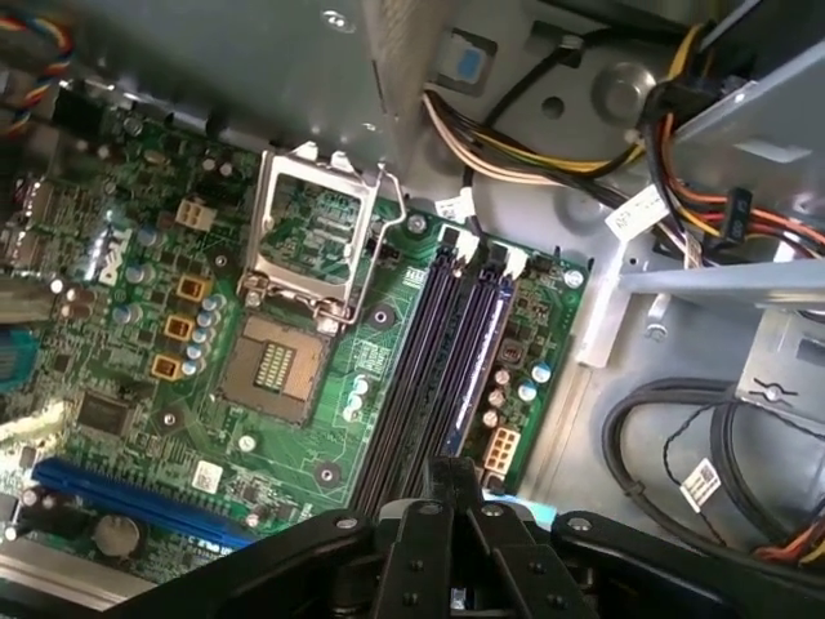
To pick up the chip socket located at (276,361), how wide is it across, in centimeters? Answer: About 4.1 centimeters
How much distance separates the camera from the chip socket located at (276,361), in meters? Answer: About 0.226 meters
